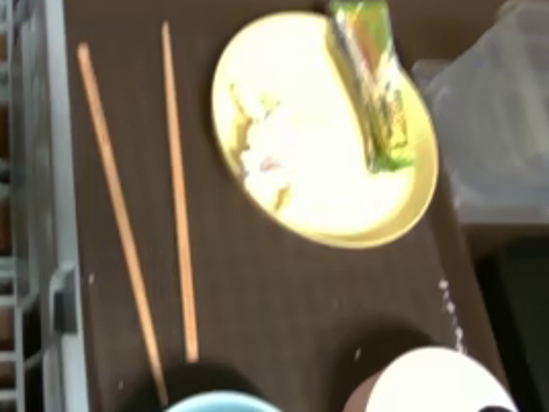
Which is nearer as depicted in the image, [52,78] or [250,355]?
[52,78]

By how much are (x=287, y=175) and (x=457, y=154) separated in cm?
15.0

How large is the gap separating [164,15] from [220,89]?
7.2 centimetres

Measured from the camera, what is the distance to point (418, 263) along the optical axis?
20.37 inches

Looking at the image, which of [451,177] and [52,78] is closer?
[52,78]

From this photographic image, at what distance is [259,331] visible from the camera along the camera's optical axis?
43.3 centimetres

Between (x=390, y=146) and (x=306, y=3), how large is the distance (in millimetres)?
139

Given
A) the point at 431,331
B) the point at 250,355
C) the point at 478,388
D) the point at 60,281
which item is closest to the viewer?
the point at 60,281

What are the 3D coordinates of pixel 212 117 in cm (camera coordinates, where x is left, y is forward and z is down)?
(4.5, 47.2, -6.2)

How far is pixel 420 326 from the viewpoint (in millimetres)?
497

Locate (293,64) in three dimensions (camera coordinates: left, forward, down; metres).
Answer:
(-0.013, 0.524, -0.108)

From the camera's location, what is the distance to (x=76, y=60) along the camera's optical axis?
435 mm

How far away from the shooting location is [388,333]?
0.482 m

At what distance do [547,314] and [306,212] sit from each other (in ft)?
0.708

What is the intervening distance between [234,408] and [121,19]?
27.8 centimetres

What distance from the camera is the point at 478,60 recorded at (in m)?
0.530

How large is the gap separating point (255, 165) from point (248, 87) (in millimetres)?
62

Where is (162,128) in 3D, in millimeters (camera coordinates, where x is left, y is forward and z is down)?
(77, 450, -53)

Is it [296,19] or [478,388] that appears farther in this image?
[296,19]

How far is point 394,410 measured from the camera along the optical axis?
1.488ft

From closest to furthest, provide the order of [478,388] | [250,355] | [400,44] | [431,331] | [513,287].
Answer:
1. [250,355]
2. [478,388]
3. [431,331]
4. [513,287]
5. [400,44]

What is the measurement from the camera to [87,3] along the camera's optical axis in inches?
17.91

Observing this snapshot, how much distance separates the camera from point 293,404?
1.402 feet
